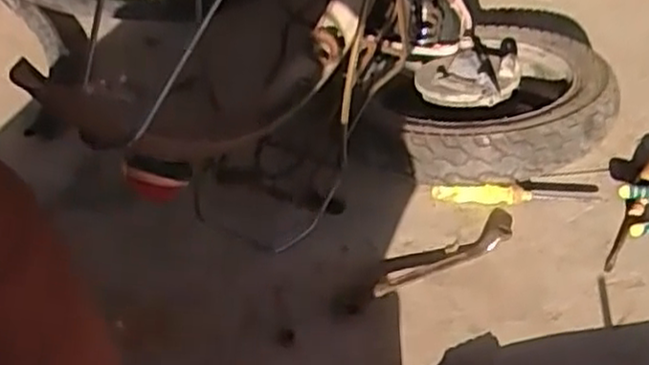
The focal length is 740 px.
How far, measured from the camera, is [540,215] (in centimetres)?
89.6

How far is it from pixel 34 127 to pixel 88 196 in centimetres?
11.1

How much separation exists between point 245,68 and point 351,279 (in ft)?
1.165

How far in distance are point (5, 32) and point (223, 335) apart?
0.764 meters

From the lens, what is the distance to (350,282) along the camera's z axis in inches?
31.19

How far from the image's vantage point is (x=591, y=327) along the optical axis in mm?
765

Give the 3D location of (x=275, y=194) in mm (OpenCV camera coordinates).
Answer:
(-54, 14, 837)

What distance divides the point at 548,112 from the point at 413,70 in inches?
8.22

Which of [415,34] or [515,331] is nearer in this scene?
[515,331]

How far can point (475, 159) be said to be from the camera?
794mm

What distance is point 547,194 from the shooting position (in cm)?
91.0

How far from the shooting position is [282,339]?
2.451 ft

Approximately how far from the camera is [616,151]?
98.3 cm

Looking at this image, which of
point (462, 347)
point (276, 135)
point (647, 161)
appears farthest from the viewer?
point (647, 161)

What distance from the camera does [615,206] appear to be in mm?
886

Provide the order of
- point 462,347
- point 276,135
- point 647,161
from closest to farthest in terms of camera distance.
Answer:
point 462,347, point 276,135, point 647,161

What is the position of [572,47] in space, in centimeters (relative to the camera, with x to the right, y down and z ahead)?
(32.6, -17.7, 96.3)

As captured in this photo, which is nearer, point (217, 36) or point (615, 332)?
point (615, 332)

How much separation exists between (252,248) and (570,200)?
395 mm

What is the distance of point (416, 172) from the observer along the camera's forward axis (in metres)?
0.818

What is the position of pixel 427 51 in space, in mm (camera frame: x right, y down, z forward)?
(140, -177, 1008)

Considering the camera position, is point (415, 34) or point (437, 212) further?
point (415, 34)

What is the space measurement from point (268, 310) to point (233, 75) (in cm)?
37.8
